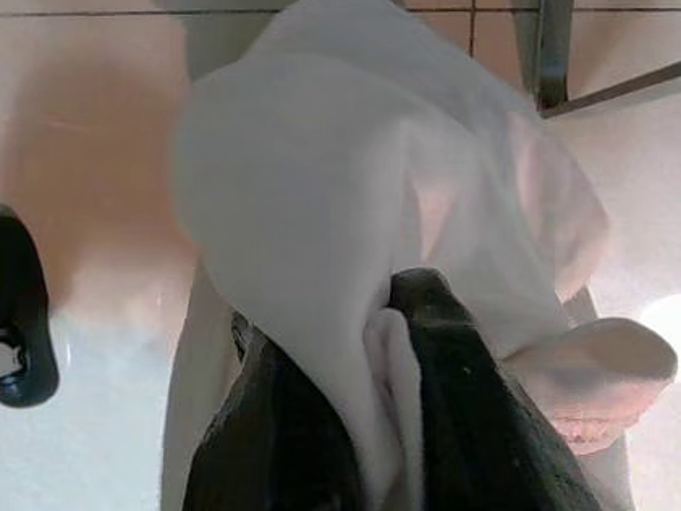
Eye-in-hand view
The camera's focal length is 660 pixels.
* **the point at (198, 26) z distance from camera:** 22.6 inches
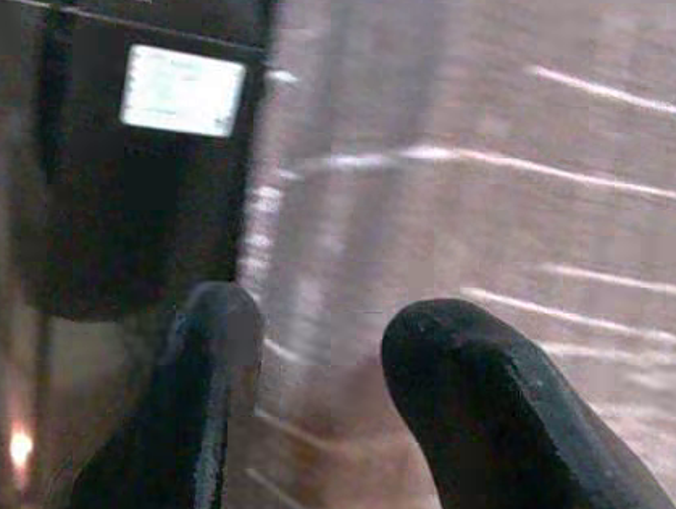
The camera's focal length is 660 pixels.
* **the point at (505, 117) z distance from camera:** 7.5 inches
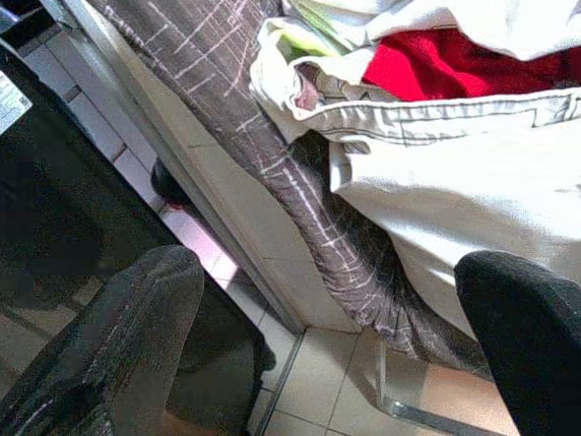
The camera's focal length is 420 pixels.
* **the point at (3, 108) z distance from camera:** 18.1 inches
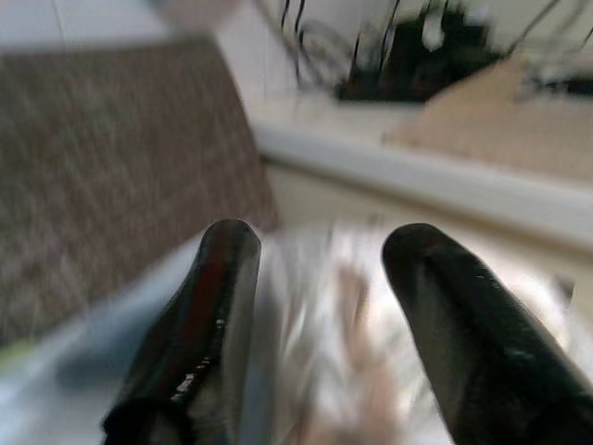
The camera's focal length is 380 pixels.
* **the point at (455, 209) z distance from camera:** 13.4 inches
